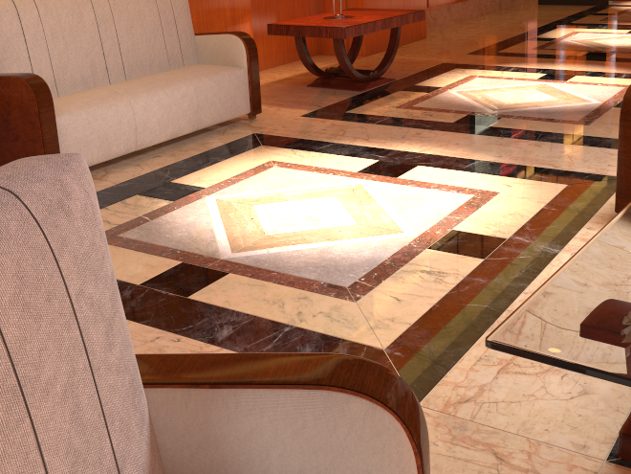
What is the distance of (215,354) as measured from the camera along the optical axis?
56.8 inches

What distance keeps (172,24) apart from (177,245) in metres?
2.39

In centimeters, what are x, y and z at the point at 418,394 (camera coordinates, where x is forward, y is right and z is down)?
(240, 29, 43)

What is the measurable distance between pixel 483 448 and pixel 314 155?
9.25 feet

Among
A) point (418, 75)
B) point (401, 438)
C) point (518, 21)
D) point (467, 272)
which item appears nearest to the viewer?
point (401, 438)

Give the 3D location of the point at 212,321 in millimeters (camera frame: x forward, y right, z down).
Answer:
(2880, -343, 278)

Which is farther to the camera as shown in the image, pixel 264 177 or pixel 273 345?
pixel 264 177

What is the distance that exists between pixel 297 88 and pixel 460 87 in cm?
128

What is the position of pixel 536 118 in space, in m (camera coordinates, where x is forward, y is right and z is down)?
(5.36, 1.42, -0.76)

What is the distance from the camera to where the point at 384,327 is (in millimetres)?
2775

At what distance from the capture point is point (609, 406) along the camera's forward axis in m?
2.30

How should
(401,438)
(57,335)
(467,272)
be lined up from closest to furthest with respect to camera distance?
1. (57,335)
2. (401,438)
3. (467,272)

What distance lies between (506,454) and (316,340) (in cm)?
78

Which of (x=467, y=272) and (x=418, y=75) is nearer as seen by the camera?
(x=467, y=272)

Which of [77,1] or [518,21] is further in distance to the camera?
[518,21]

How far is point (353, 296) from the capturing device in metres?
3.01

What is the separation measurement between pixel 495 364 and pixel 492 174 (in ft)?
6.26

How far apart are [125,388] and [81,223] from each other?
0.83ft

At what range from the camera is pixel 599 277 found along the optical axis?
6.16ft

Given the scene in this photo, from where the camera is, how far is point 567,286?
72.5 inches

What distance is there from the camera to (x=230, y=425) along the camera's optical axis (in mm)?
1349

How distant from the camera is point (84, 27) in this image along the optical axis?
486 cm

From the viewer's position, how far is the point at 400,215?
12.3ft
